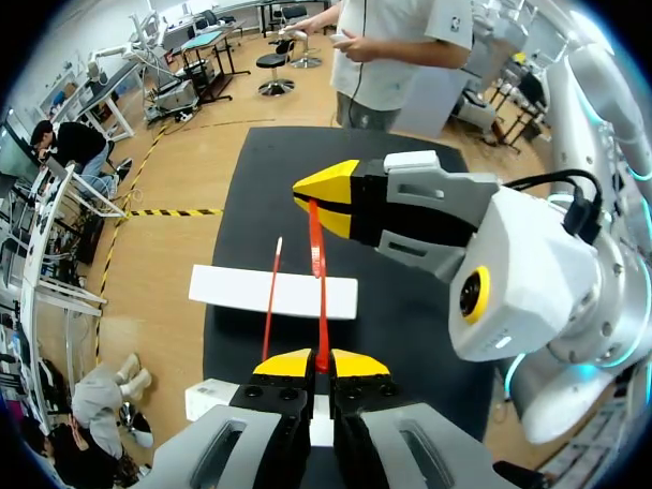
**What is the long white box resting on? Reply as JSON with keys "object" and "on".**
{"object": "long white box", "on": "black table"}

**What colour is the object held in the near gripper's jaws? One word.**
Red

**depth from camera for the white box seen at <230, 287>
In centimeters, please. Use a full sentence.**
In camera coordinates, the white box seen at <230, 287> has a depth of 33.5 centimeters.

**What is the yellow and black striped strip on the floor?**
hazard marking tape

